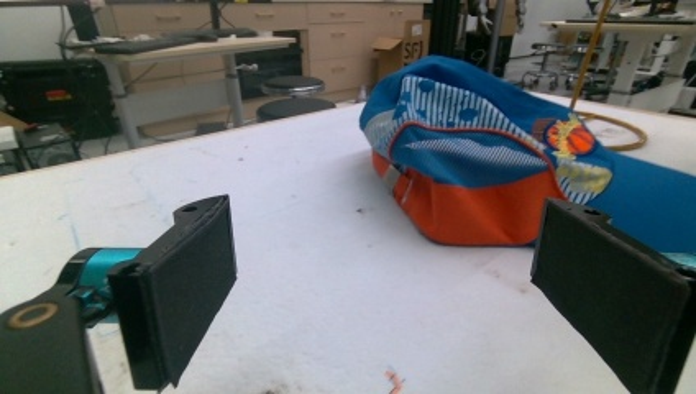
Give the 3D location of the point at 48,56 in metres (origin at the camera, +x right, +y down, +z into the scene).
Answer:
(-1.949, -0.914, 2.299)

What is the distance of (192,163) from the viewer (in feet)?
1.15

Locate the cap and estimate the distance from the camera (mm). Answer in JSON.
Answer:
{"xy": [493, 164], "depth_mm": 219}

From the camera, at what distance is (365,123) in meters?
0.28

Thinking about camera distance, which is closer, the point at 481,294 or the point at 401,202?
the point at 481,294

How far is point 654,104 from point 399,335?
2.52 meters

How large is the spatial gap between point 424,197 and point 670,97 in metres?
2.71

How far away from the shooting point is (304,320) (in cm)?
17.4

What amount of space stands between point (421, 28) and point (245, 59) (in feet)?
4.82

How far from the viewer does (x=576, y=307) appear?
0.08 meters

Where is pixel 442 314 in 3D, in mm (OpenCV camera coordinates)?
(47, 58, 177)

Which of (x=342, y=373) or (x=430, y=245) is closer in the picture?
(x=342, y=373)

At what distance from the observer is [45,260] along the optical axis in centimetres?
21.8

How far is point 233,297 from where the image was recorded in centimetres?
18.8

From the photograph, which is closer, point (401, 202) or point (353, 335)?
point (353, 335)

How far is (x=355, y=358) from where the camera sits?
0.509 ft

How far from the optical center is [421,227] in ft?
0.78

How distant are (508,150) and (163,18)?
253.5 cm
